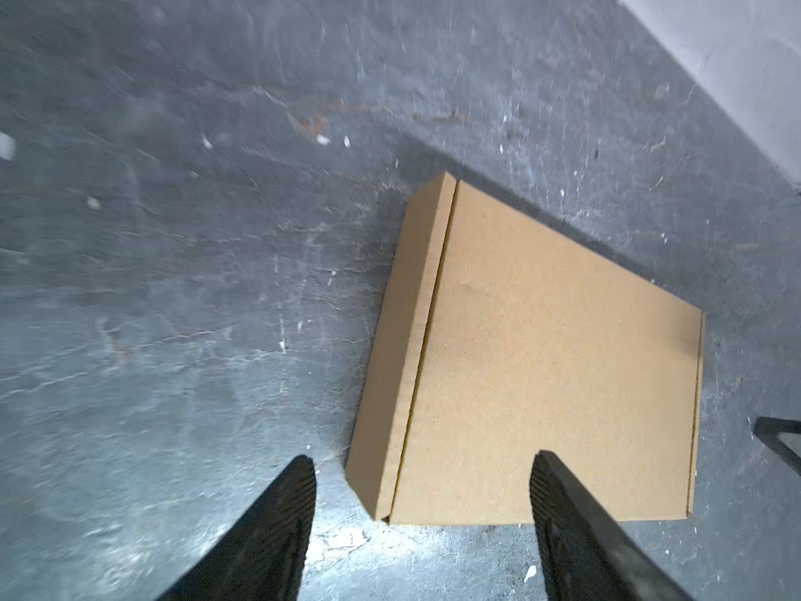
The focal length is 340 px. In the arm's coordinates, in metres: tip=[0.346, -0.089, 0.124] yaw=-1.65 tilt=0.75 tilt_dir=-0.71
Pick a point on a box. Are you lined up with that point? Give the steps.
Box: at (533, 349)
Going straight down, the gripper lands at: (332, 405)
Offset right in the picture ≈ 0.103 m
Offset up in the picture ≈ 0.028 m
Picture right, in the arm's axes = (cos(yaw), sin(yaw)) = (cos(-1.65), sin(-1.65)) = (-0.079, -0.997)
Picture up, in the arm's axes = (-sin(yaw), cos(yaw)) = (0.997, -0.079)
Move = offset right · picture right + offset up · picture up = 0.103 · (-0.079, -0.997) + 0.028 · (0.997, -0.079) = (0.020, -0.105) m
New position = tip + move = (0.346, -0.089) + (0.020, -0.105) = (0.366, -0.194) m
Length of the move = √(0.020² + (-0.105)²) = 0.107 m
Lined up (within 0.02 m)? 0.107 ≥ 0.02, so no
